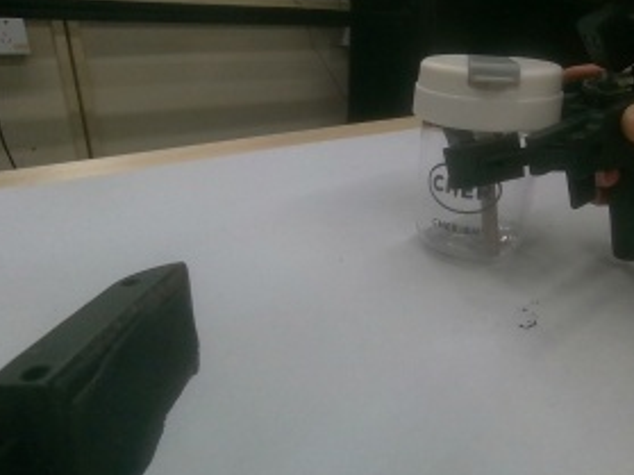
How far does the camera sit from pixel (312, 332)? About 24.3 centimetres
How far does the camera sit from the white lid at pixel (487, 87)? About 24.3 centimetres
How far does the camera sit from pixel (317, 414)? About 19.7 centimetres
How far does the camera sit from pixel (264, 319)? About 25.2 centimetres
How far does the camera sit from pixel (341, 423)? About 19.3 centimetres
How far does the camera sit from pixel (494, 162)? About 24.6 centimetres
